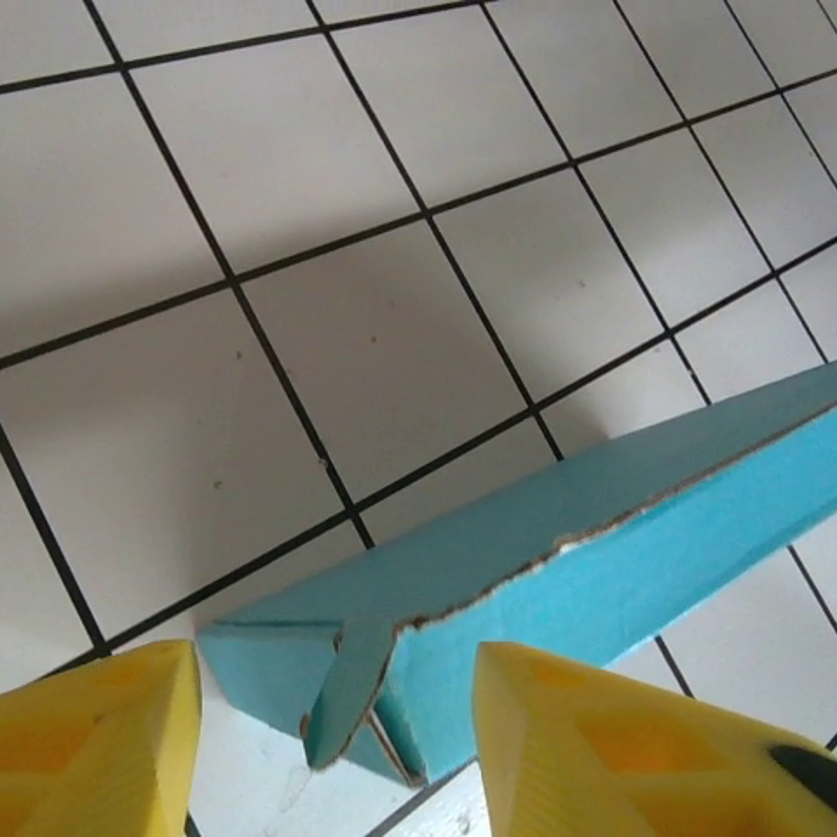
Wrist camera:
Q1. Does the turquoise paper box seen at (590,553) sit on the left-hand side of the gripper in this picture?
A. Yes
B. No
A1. B. No

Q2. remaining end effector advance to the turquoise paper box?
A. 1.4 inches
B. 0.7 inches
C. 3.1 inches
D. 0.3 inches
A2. A. 1.4 inches

